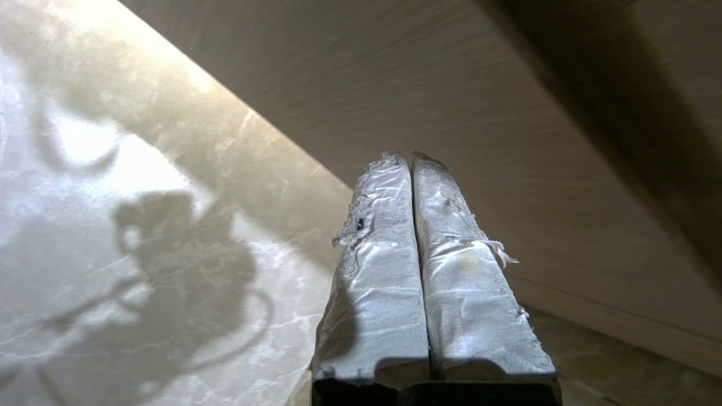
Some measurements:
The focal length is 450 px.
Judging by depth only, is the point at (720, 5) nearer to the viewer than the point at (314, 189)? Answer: Yep.
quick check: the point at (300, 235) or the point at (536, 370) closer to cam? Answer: The point at (536, 370).
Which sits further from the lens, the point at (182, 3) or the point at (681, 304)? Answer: The point at (182, 3).
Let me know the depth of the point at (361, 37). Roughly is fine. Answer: 0.16 meters.
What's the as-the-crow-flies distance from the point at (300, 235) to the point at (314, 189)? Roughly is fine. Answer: 0.06 meters.
